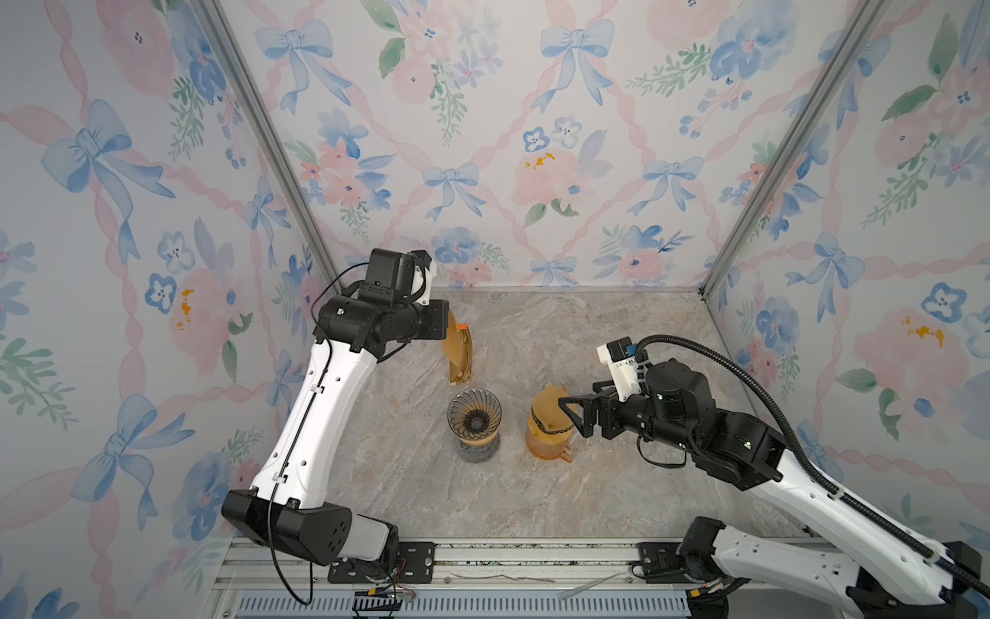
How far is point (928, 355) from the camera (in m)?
0.617
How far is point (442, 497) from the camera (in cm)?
83.6
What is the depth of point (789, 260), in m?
0.943
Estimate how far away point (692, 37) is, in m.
0.779
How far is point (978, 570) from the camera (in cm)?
40.0
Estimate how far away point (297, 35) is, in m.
0.764
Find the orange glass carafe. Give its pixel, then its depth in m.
(551, 451), 0.906 m
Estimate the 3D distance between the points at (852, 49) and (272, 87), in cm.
118.1
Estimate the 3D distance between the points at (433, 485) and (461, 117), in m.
0.841
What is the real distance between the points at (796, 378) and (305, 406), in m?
1.036
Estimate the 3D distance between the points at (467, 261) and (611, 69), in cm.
61.6
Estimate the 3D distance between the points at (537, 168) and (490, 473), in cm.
75.6
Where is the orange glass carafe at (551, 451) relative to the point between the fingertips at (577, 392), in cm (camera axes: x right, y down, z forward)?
-1.7, 17.4, 22.6
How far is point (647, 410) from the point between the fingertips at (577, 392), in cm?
14.6
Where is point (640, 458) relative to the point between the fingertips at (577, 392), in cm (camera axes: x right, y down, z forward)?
7.5, 8.2, -10.0
